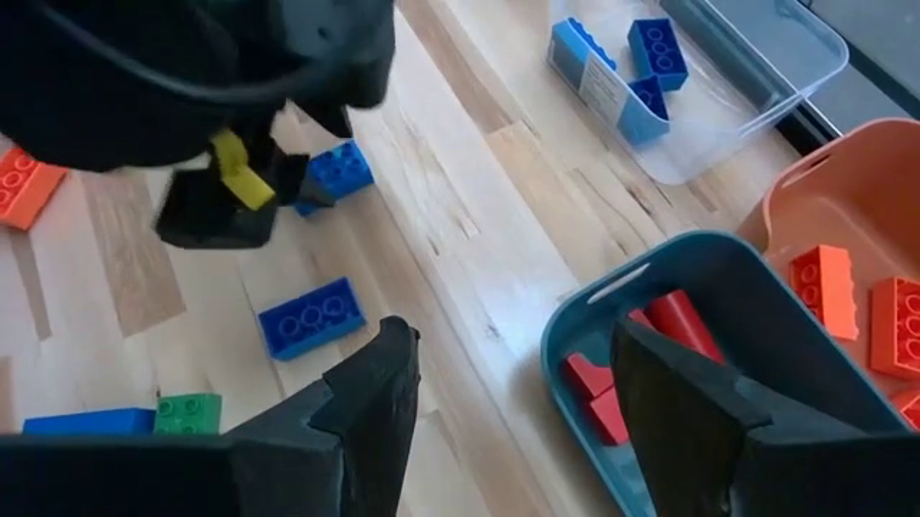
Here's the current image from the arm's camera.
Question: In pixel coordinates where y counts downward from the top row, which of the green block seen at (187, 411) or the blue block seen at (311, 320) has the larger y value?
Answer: the green block

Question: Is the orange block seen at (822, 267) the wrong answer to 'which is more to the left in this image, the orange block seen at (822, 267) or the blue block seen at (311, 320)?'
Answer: yes

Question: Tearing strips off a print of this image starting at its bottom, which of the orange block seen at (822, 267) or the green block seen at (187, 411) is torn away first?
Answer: the green block

